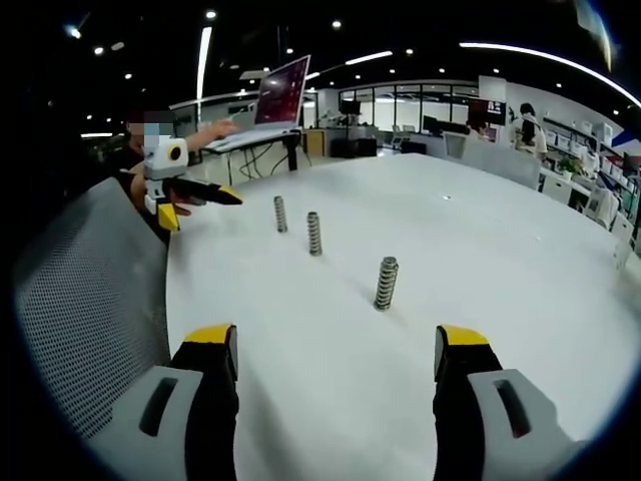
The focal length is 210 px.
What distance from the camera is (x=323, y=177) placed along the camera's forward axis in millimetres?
636

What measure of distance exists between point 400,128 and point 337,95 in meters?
2.132

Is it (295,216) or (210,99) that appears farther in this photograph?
(210,99)

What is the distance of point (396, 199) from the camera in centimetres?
45.6

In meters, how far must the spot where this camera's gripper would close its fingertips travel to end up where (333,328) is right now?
0.058

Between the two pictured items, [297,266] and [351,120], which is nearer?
[297,266]

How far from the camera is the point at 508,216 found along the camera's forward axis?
376 millimetres

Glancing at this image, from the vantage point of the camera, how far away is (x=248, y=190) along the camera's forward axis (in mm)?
561

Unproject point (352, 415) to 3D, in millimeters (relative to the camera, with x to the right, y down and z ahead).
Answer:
(16, 124, 108)

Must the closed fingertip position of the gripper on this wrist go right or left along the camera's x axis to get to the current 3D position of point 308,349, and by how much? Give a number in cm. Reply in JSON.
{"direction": "left", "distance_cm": 2.1}

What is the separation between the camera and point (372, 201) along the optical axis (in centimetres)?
44.3

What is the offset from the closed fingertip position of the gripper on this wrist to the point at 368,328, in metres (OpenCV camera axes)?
(0.031, 0.021, 0.051)

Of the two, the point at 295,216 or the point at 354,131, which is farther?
the point at 354,131

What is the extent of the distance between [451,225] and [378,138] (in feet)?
16.583

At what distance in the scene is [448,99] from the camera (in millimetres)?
3783

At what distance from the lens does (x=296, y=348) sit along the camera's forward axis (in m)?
0.161

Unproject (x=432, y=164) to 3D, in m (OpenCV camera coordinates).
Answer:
(0.473, -0.328, 0.856)

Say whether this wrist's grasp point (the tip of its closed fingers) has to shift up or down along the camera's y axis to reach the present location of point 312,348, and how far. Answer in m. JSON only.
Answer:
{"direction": "down", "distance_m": 0.033}

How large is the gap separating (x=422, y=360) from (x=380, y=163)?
2.627 ft

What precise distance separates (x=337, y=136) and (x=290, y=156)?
418.0cm

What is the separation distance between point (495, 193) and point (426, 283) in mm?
556

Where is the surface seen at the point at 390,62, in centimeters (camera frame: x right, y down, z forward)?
(153.6, -437.2, 384.8)

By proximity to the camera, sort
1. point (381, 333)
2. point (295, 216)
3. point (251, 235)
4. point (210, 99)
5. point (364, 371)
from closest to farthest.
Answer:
point (364, 371)
point (381, 333)
point (251, 235)
point (295, 216)
point (210, 99)

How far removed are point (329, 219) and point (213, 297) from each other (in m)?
0.232

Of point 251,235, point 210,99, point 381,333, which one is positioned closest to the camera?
point 381,333

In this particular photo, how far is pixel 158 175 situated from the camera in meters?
0.241

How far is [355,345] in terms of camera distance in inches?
6.39
